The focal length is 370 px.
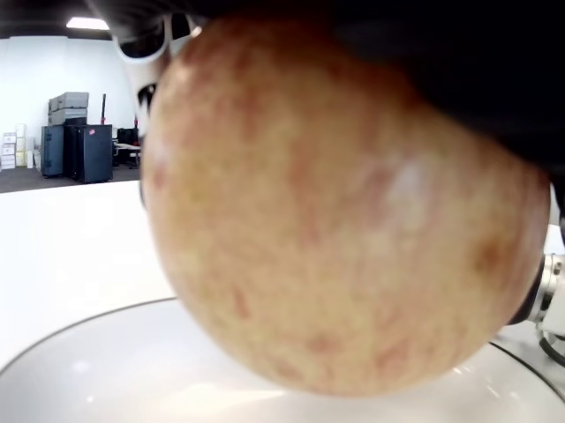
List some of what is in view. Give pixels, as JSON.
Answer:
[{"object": "apple", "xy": [335, 202]}]

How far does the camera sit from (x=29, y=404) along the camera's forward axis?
0.07 metres
